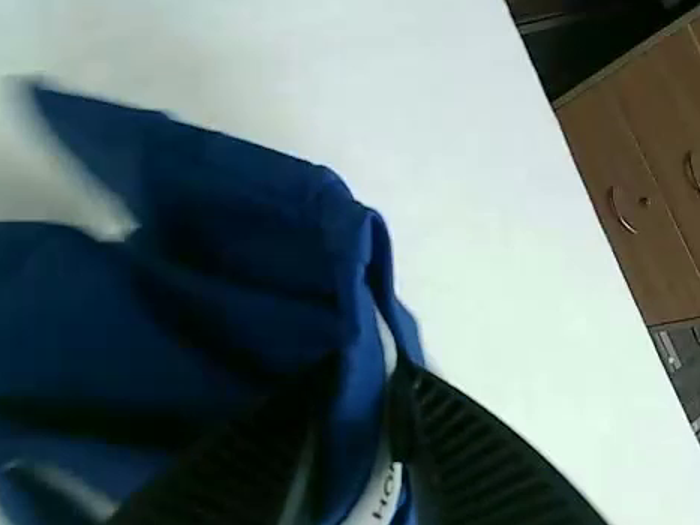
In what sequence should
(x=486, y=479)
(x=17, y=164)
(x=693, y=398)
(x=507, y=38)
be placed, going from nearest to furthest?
(x=486, y=479)
(x=17, y=164)
(x=507, y=38)
(x=693, y=398)

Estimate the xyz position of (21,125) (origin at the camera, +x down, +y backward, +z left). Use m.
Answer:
(-0.065, -0.337, 0.154)

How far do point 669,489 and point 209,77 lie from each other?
1.269 ft

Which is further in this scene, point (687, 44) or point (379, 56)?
point (687, 44)

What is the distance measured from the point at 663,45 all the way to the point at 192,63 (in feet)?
3.40

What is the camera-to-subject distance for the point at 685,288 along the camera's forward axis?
1.27m

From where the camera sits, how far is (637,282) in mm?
1367

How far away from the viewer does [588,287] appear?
0.45 m

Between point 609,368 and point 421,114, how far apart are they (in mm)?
209

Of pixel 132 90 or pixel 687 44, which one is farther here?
pixel 687 44

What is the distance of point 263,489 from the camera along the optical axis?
0.322 feet

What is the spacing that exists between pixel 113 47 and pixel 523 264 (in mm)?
269

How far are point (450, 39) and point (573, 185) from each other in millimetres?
132

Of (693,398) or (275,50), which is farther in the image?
(693,398)

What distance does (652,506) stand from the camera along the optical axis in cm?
42.3

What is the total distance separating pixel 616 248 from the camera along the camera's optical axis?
1384mm

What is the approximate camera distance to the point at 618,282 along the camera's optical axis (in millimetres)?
461

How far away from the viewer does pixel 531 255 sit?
43.7 centimetres

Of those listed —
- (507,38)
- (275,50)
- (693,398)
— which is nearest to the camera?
(275,50)

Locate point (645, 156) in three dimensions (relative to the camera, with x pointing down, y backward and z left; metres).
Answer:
(-0.203, -1.256, -0.564)

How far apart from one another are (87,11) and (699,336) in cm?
152.4

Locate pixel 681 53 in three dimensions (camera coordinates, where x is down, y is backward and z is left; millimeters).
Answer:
(-360, -1129, -569)

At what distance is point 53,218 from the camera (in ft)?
1.08
